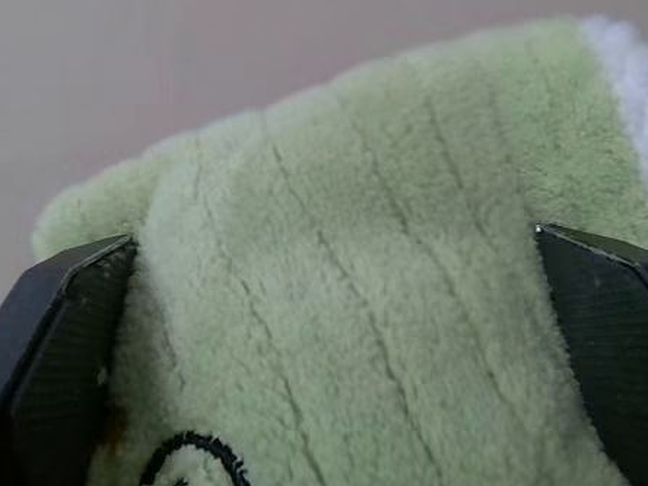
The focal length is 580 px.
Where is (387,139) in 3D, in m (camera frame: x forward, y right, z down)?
(0.100, 0.011, -0.018)

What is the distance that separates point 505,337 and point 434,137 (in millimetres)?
36

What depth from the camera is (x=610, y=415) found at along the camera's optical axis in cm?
7.8

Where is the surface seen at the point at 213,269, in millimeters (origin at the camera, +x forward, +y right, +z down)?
(89, -17, 4)

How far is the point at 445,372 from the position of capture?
82mm

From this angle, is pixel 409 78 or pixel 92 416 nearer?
pixel 92 416

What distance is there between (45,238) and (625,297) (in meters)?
0.091

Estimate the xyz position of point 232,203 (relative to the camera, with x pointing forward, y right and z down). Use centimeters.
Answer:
(9.4, -1.5, -0.7)

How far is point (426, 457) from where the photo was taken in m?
0.076

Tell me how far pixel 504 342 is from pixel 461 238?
17 mm

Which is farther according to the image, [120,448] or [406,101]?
[406,101]

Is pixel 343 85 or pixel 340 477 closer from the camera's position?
pixel 340 477

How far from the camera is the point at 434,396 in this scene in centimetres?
8.0

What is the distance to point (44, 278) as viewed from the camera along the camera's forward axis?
0.236 feet

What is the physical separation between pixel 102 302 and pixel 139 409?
16 millimetres

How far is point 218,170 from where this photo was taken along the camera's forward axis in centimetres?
9.9

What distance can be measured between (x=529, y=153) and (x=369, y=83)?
0.102 ft

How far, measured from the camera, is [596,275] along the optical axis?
80mm

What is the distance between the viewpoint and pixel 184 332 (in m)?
0.086

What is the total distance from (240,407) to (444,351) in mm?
30

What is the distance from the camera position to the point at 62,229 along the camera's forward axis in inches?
3.91
